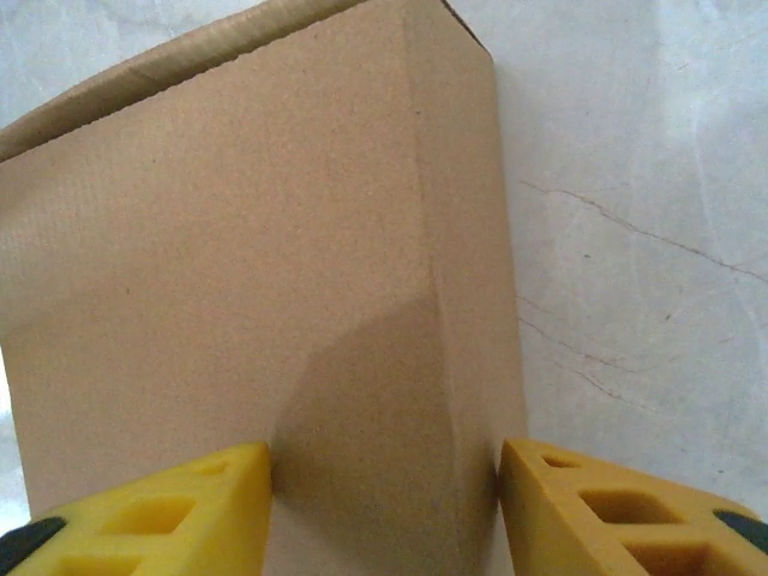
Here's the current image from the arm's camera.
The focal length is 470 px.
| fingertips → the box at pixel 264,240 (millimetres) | 50 |
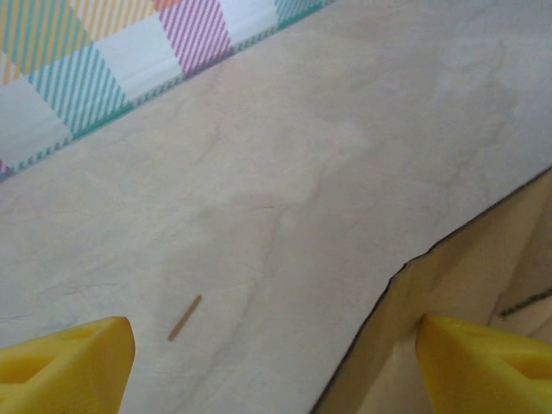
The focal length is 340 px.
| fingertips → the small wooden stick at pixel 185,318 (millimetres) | 190 |
